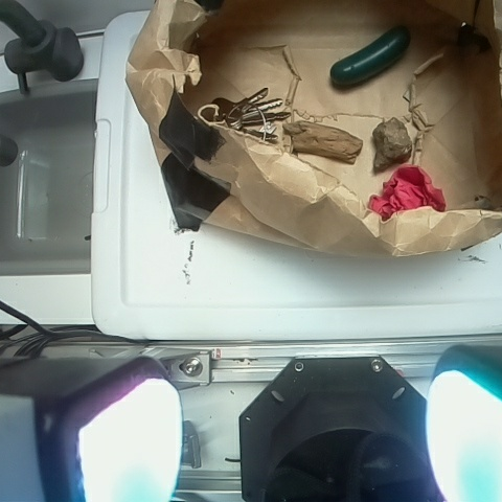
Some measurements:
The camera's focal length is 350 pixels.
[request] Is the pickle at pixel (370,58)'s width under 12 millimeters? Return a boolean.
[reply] false
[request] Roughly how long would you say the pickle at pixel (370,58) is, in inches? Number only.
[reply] 3.1
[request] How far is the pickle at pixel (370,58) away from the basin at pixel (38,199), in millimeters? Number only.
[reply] 315
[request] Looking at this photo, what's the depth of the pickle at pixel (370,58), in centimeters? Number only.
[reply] 28.0
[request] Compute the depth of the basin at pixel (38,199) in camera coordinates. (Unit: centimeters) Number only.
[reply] 29.5
